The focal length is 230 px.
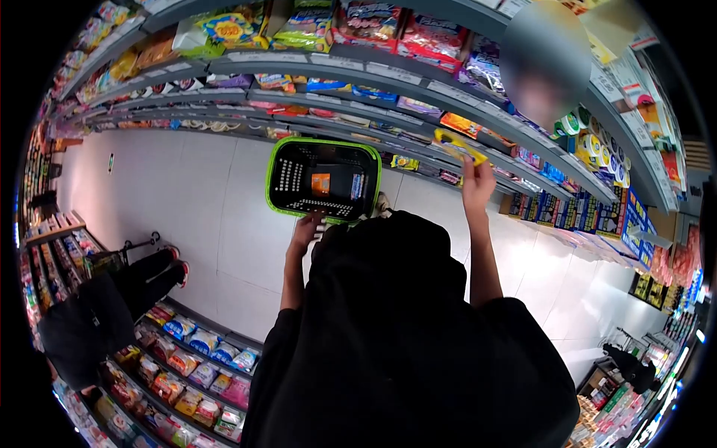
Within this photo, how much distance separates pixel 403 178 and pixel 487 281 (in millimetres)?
1109

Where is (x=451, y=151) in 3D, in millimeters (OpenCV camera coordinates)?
(193, -189, 476)

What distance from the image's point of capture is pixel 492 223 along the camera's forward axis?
1536 mm

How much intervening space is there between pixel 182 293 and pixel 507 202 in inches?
107.36

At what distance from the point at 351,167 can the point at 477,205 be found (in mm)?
1019

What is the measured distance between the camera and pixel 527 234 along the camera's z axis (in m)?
1.508

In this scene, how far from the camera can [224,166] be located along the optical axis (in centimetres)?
135.4

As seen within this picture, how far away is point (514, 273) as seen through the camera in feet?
5.619

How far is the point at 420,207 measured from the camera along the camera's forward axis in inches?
57.47

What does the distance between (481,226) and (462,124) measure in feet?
1.065

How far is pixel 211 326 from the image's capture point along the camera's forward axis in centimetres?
154.5

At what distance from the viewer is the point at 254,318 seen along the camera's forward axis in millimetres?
1502

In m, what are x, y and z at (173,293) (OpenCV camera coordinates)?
(-1.830, 0.562, 1.552)

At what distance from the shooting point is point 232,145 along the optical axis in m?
1.337

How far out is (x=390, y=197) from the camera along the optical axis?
56.50 inches

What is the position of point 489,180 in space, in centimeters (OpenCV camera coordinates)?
(25.3, -11.1, 41.9)
